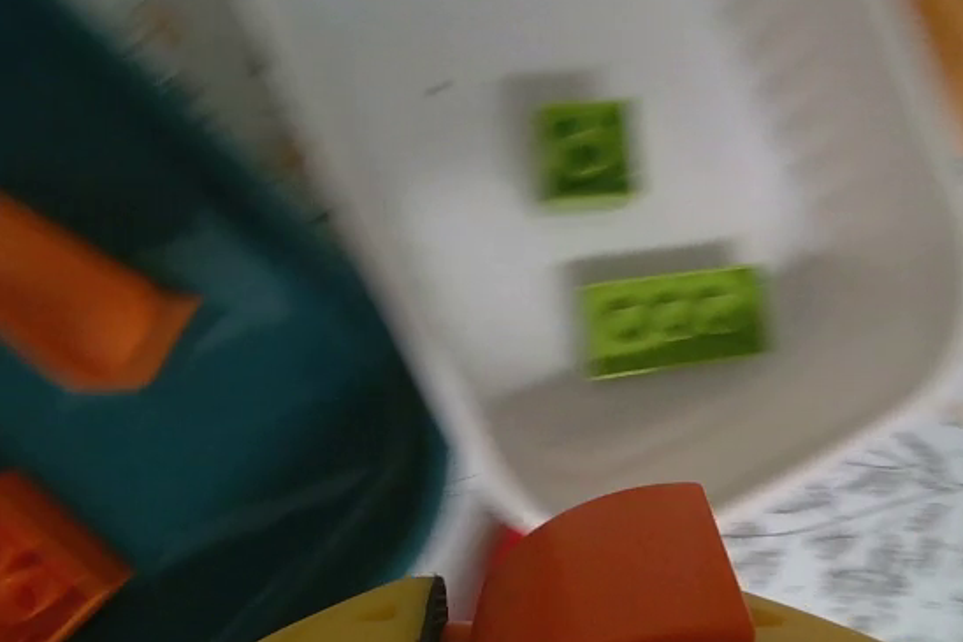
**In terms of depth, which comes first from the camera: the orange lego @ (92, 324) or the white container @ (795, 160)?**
It looks like the orange lego is nearer.

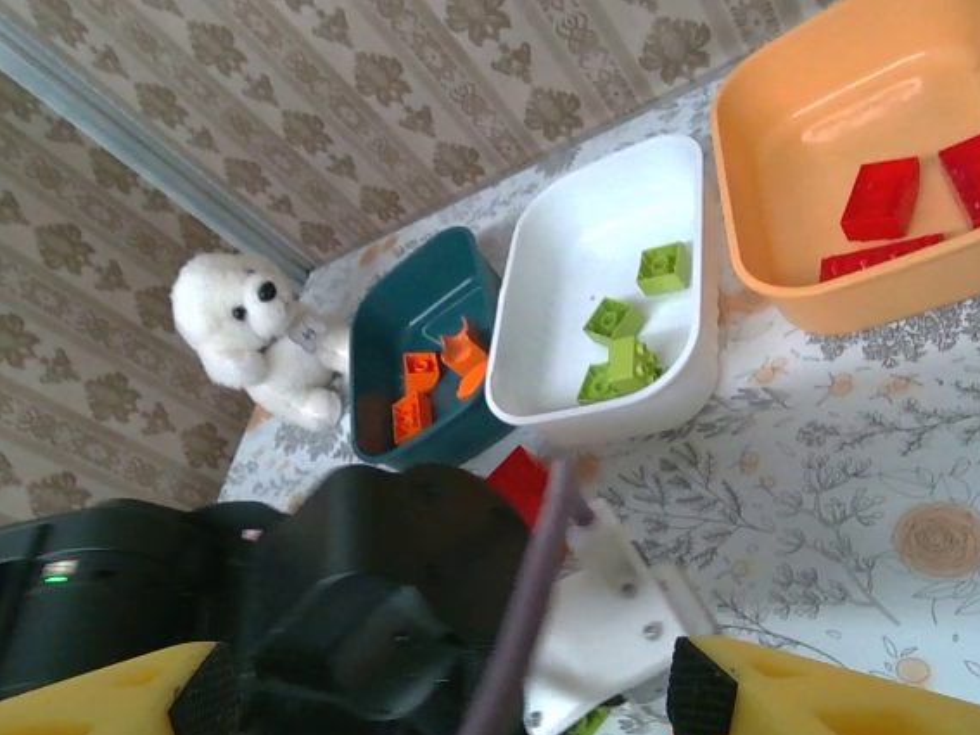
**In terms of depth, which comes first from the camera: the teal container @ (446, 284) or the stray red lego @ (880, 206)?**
It looks like the stray red lego is nearer.

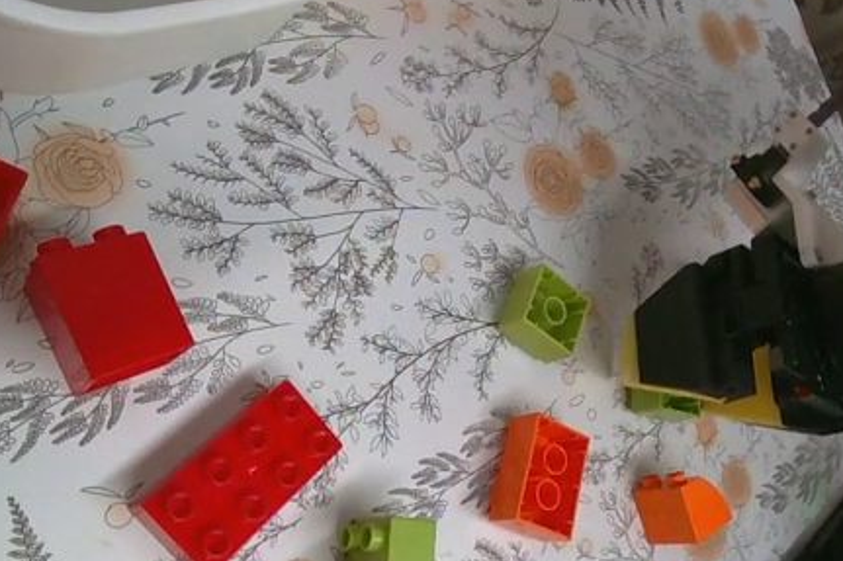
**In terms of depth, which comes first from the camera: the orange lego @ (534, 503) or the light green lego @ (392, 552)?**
It looks like the light green lego is nearer.

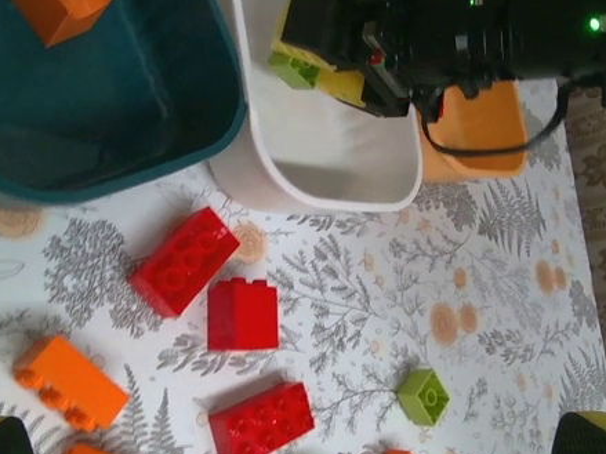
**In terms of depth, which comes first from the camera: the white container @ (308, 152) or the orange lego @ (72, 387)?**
It looks like the orange lego is nearer.

